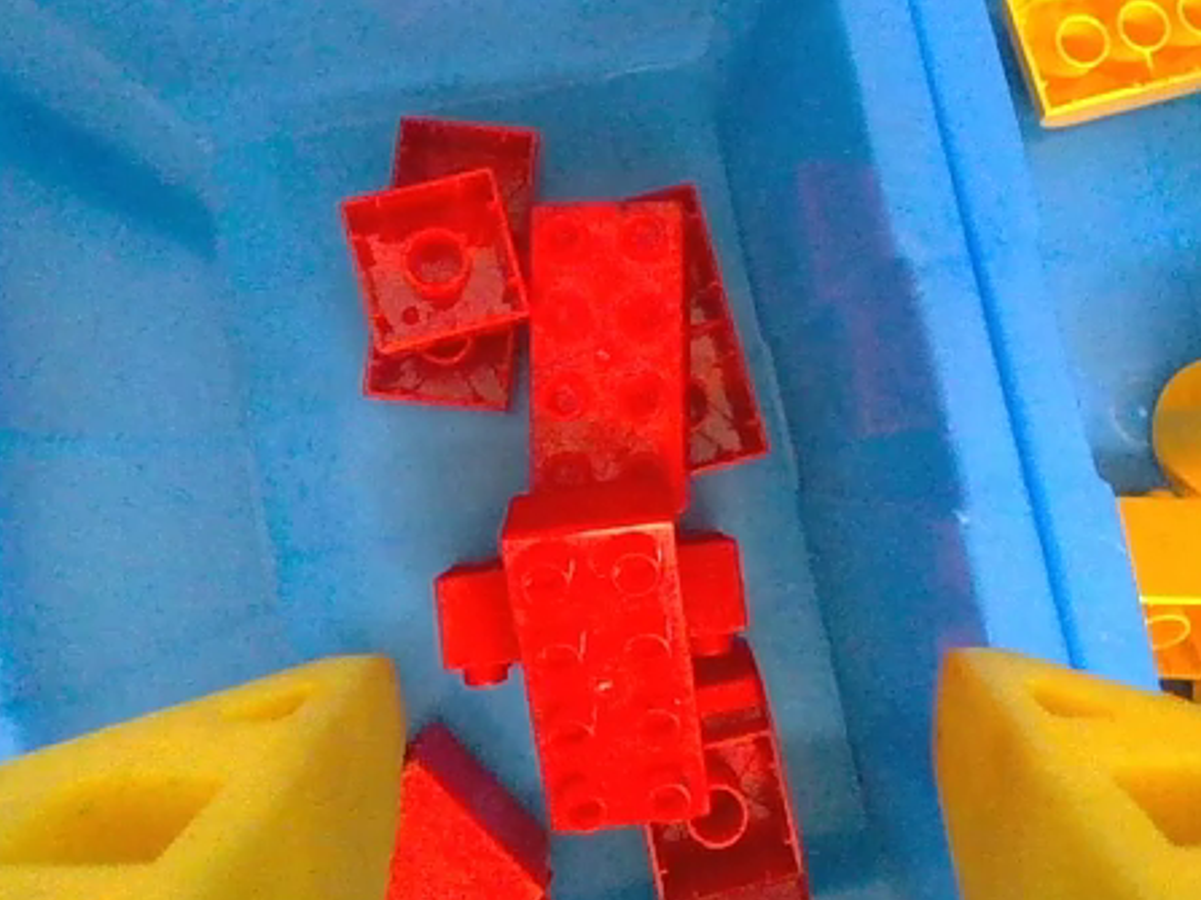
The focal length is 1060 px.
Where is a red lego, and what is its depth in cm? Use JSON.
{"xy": [611, 259], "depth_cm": 21.5}
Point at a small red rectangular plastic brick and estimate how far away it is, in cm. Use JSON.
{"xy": [431, 245], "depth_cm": 21.7}
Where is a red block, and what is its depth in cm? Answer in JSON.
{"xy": [466, 890], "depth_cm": 20.9}
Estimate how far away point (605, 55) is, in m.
0.25
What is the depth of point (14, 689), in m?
0.15
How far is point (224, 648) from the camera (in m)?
0.21
